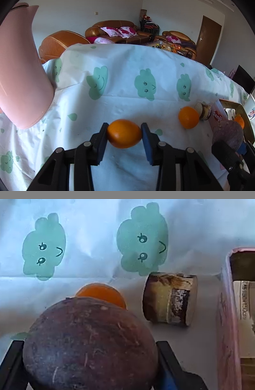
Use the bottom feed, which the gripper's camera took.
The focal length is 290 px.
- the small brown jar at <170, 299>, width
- 33 mm
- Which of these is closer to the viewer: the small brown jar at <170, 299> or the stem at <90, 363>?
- the stem
